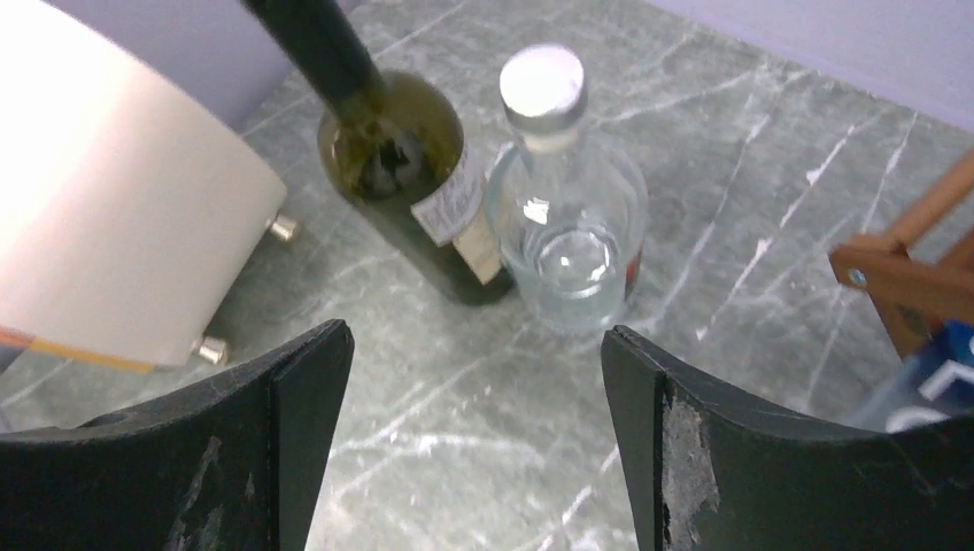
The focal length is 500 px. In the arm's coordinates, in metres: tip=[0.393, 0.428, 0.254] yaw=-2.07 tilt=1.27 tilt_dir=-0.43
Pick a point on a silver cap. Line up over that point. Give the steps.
Silver cap: at (543, 83)
Where the gripper would land: (558, 422)
Error right in the image ≈ 0.023 m (as if seen from straight overhead; perspective puts the point's pixel left of the landing spot)
Error up in the image ≈ 0.098 m
Image right, in the arm's axes = (cos(yaw), sin(yaw)) = (cos(-2.07), sin(-2.07)) = (-0.479, -0.878)
Image up, in the arm's axes = (-sin(yaw), cos(yaw)) = (0.878, -0.479)
Move = error right · image right + error up · image up = 0.023 · (-0.479, -0.878) + 0.098 · (0.878, -0.479) = (0.075, -0.067) m
New position = tip + move = (0.393, 0.428) + (0.075, -0.067) = (0.468, 0.361) m
Length of the move = √(0.075² + (-0.067)²) = 0.101 m
Lined up before moving (within 0.02 m)? 0.101 ≥ 0.02, so no
